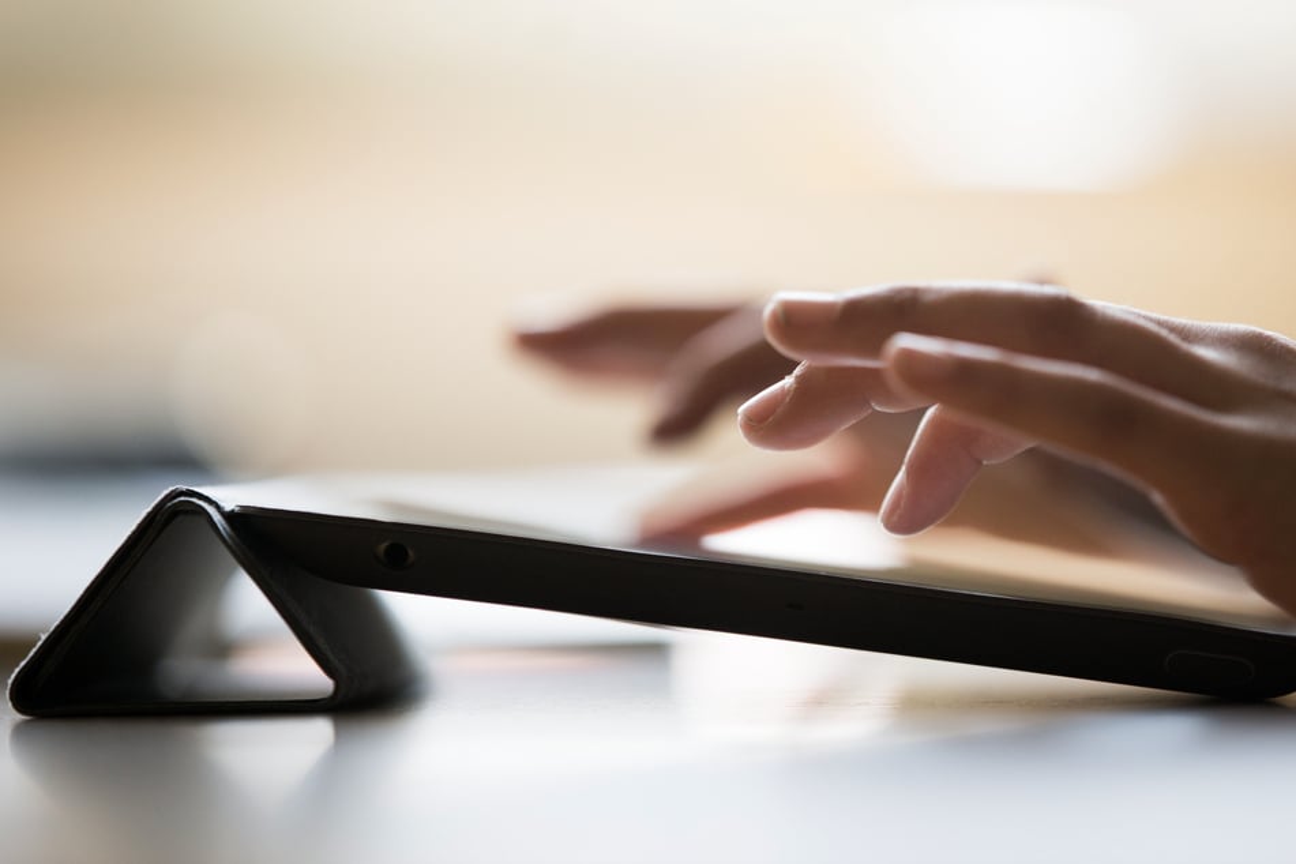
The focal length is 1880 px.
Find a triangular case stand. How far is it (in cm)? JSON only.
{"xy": [177, 628], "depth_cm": 34.5}
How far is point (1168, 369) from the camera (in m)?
0.345
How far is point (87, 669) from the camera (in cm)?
32.6
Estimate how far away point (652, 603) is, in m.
0.325
